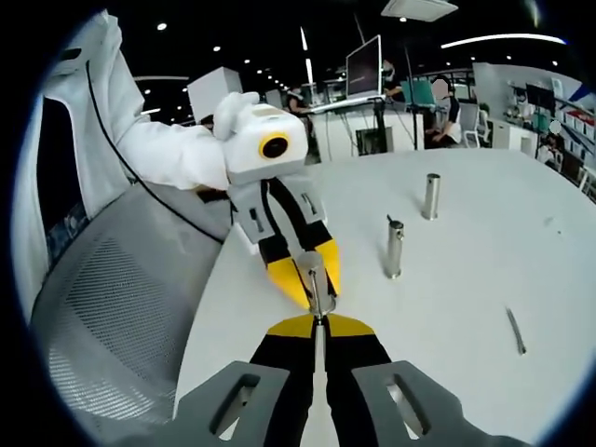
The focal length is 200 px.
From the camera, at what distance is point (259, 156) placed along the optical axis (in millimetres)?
154

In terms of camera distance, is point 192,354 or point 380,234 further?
point 380,234

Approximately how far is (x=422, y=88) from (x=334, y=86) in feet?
11.385

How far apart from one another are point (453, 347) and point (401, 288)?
0.268ft

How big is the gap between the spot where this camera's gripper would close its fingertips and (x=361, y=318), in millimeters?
57

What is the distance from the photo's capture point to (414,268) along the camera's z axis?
7.46 inches

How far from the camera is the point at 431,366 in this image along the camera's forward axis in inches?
4.09

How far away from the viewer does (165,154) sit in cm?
20.8

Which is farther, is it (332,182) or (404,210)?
(332,182)

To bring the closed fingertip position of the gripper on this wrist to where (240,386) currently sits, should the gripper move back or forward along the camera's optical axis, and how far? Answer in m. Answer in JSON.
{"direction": "back", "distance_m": 0.079}

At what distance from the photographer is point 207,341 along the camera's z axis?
0.527 feet

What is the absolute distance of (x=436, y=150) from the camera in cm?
51.4

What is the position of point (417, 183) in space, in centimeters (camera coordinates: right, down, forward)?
(21.3, -8.9, 34.6)

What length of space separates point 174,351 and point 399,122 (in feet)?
7.381

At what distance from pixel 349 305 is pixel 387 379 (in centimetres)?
12.8

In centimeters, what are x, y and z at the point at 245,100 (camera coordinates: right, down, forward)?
(-5.8, -11.5, 14.3)

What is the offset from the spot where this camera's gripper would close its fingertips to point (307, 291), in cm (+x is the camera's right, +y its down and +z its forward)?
(-0.6, -1.1, 3.2)

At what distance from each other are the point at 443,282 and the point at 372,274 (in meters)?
0.079

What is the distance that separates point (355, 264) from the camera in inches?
8.55

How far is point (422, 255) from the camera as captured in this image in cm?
20.1

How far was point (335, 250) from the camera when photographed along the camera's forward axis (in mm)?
175

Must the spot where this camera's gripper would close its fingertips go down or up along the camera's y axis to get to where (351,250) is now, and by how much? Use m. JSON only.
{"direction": "up", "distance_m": 0.036}

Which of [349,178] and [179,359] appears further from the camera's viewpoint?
[349,178]

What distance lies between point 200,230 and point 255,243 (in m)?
0.196

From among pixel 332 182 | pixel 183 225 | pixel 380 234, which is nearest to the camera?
pixel 380 234

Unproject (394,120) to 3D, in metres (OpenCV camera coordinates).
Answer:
(0.874, -1.126, 1.706)

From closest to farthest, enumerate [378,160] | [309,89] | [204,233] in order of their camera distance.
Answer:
[204,233]
[378,160]
[309,89]
